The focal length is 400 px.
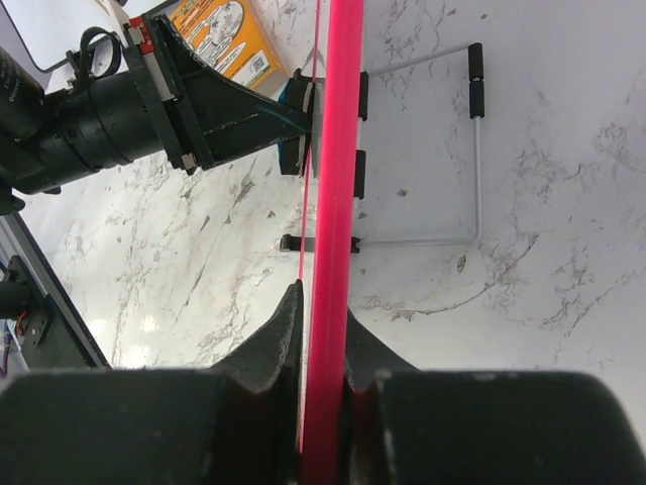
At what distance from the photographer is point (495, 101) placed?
29.2cm

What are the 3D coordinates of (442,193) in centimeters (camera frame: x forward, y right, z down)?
(30.6, 9.4, -3.9)

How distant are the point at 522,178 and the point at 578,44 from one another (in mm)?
96

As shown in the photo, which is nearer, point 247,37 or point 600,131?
point 600,131

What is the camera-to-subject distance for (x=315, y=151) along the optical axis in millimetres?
304

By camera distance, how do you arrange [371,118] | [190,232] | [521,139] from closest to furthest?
[521,139]
[371,118]
[190,232]

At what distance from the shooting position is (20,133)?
0.748 ft

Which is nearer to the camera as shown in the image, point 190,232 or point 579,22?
point 579,22

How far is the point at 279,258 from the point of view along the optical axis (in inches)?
15.20

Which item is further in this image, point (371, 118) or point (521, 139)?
point (371, 118)

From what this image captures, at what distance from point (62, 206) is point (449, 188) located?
638mm

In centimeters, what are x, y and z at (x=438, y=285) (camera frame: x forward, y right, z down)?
(29.9, 8.9, 3.2)

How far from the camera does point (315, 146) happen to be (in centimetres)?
30.1

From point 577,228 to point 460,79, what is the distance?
14.3cm

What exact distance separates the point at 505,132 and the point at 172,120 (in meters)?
0.232

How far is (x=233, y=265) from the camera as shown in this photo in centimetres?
41.9

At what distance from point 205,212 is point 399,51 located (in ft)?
0.872

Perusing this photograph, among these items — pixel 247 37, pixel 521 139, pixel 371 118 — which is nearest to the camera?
pixel 521 139

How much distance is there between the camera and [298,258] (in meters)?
0.374

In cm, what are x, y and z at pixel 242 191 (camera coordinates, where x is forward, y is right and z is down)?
(42.5, -8.5, -5.6)

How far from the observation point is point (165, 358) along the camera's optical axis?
0.464 m

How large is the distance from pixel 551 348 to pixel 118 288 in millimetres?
510

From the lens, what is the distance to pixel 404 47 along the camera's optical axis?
339 millimetres
